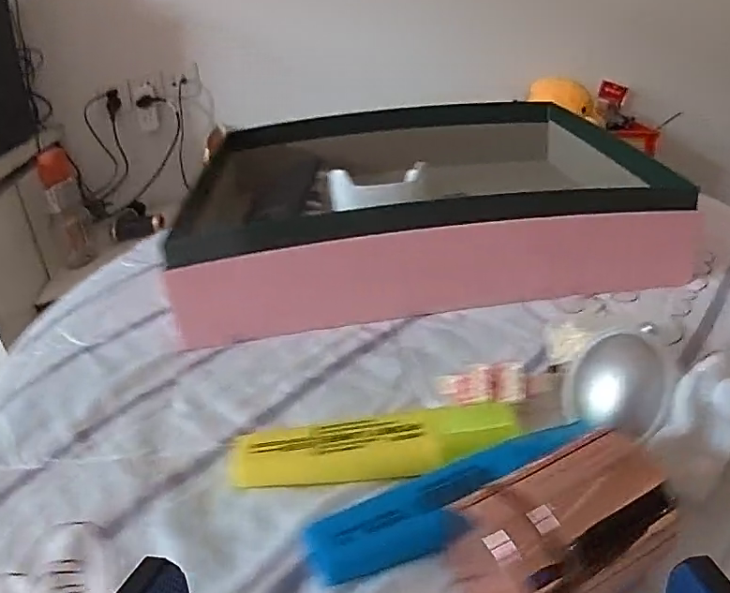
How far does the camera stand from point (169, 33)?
1.205m

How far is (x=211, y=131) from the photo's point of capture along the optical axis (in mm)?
1322

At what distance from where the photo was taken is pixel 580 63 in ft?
4.370

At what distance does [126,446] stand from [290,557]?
0.096 metres

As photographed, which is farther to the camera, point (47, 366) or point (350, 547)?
point (47, 366)

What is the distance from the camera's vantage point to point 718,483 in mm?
167

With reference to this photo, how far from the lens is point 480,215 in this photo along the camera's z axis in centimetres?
26.9

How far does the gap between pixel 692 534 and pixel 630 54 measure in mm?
1497

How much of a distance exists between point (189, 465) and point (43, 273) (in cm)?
111.3

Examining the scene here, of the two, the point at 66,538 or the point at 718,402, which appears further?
the point at 66,538

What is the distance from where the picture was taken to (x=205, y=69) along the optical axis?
49.57 inches

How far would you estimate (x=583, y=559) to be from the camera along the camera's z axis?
4.66 inches

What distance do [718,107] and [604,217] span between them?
5.034ft

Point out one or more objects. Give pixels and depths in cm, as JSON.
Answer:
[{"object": "rose-gold cylinder", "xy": [561, 532], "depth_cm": 12.1}, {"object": "silver ball", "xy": [618, 388], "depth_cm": 18.0}, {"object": "pink box", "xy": [425, 278], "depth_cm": 28.0}, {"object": "yellow highlighter", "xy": [369, 444], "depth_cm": 19.4}, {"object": "white figurine", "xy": [712, 419], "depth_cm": 15.1}, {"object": "blue marker", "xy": [394, 532], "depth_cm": 16.0}]

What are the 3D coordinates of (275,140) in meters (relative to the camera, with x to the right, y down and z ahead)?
(-0.075, -0.131, 0.465)

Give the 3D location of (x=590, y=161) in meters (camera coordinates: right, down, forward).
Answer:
(0.165, -0.106, 0.402)

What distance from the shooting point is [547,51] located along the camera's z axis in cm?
131.4

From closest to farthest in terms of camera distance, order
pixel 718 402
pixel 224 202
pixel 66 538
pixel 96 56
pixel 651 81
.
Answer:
pixel 718 402
pixel 66 538
pixel 224 202
pixel 96 56
pixel 651 81
